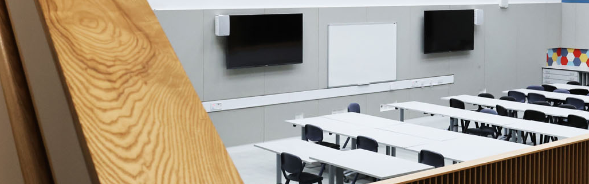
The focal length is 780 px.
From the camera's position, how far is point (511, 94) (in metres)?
12.5

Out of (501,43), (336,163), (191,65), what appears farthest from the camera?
(501,43)

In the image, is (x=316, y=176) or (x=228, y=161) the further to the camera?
(x=316, y=176)

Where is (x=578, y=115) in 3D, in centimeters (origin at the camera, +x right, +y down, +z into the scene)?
(358, 30, 955)

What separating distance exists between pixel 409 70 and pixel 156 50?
12.3 metres

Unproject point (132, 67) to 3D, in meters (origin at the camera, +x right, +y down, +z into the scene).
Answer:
(-0.24, -0.04, 1.21)

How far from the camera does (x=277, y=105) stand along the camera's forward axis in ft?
38.8

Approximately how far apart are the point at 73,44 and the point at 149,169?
0.27 m

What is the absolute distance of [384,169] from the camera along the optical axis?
6.99m

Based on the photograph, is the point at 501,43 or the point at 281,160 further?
the point at 501,43

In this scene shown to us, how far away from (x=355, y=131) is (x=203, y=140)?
7975 millimetres

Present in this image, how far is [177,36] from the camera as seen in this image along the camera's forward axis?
35.6 feet

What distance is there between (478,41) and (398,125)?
212 inches

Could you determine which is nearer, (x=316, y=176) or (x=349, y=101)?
(x=316, y=176)

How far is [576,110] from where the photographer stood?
10.1 m

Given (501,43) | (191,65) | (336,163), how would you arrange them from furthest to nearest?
(501,43)
(191,65)
(336,163)

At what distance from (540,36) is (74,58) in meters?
15.3

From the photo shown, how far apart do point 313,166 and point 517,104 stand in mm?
3270

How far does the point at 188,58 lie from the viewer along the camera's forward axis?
1095 centimetres

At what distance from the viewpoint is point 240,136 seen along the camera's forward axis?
451 inches

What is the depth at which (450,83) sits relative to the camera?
45.7 feet

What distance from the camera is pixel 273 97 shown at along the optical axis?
11.8 metres

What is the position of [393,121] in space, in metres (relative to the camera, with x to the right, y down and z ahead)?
(1.25, 0.37, 9.78)
